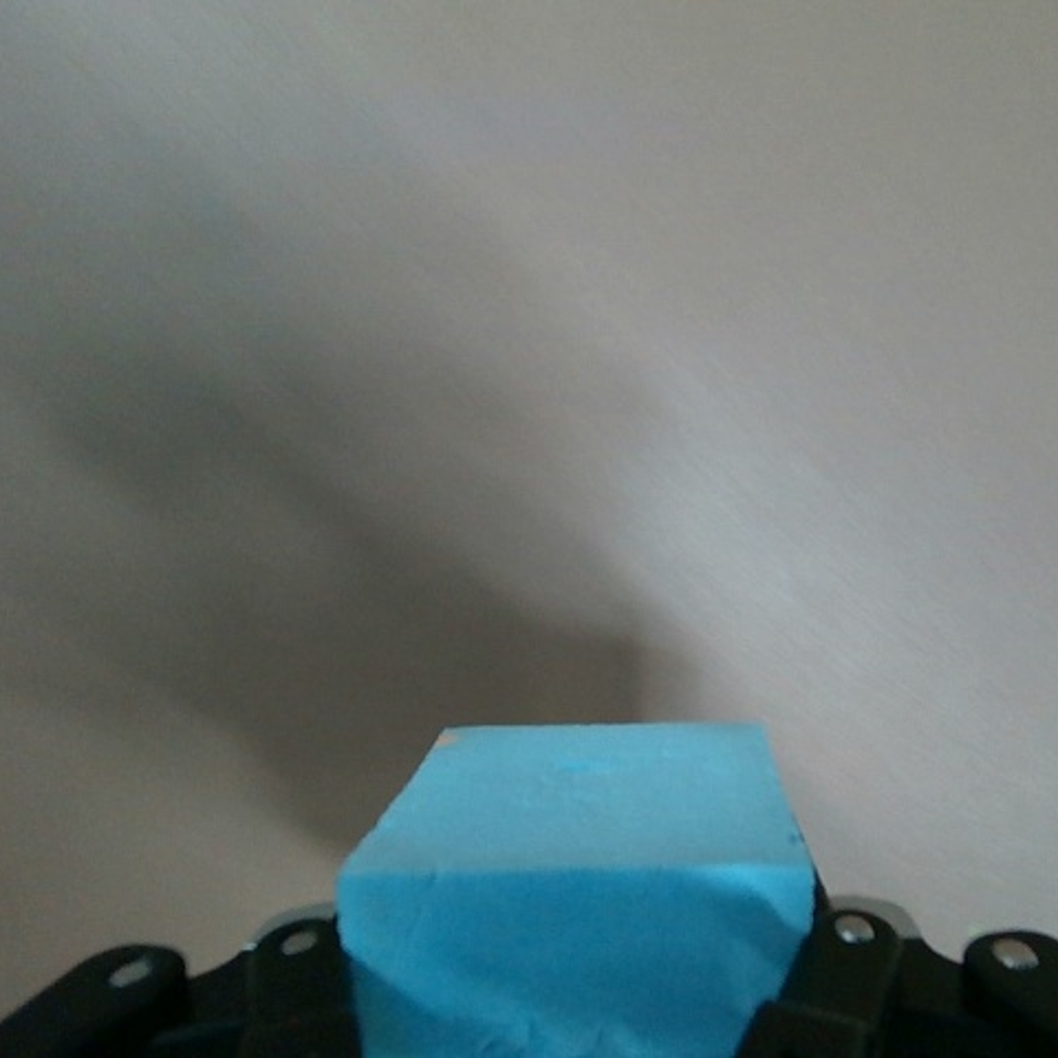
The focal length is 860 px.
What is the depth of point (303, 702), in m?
0.20
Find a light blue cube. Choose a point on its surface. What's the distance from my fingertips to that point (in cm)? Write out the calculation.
Where the fingertips would meet: pixel (599, 843), depth ≈ 16.4 cm
Light blue cube: pixel (569, 891), depth ≈ 11.1 cm
Ahead = object depth − fingertip depth = 11.1 − 16.4 = -5.3 cm
Right of the fingertips ≈ 0.0 cm
Down from the fingertips ≈ -1.3 cm
Distance = √(ahead² + right² + down²) = √((-5.3)² + 0.0² + (-1.3)²) = 5.5 cm
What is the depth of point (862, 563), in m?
0.21
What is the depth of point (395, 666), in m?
0.20
